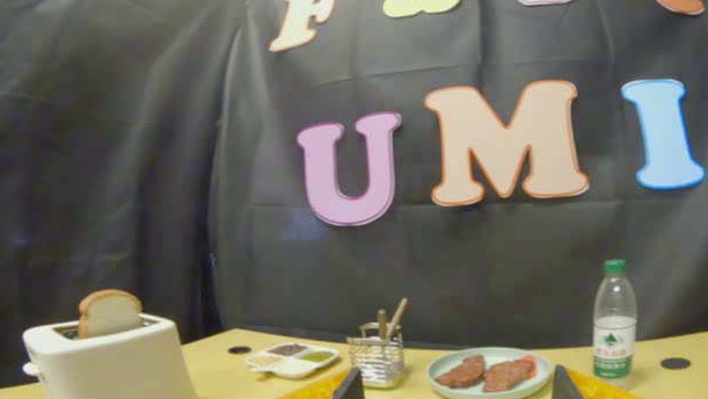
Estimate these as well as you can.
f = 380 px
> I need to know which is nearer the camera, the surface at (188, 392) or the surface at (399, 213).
surface at (188, 392)
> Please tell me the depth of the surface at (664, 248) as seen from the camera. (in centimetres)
62.9
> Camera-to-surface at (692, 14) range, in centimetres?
64.4
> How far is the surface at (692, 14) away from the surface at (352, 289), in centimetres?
134.8
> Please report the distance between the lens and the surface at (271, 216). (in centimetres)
110.4
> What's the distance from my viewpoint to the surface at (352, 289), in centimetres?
97.7
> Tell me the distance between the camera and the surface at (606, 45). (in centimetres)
76.3
